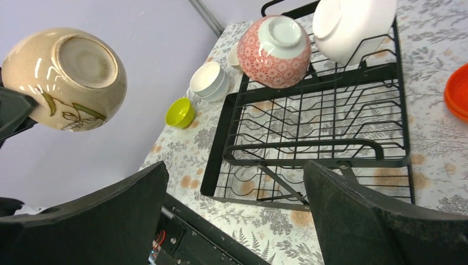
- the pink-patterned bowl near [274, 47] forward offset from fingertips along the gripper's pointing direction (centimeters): 21.6
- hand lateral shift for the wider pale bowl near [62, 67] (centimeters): left 16.4
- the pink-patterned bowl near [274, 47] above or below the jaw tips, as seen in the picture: above
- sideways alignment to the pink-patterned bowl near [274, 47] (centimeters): right 5.2
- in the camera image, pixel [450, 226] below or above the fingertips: below
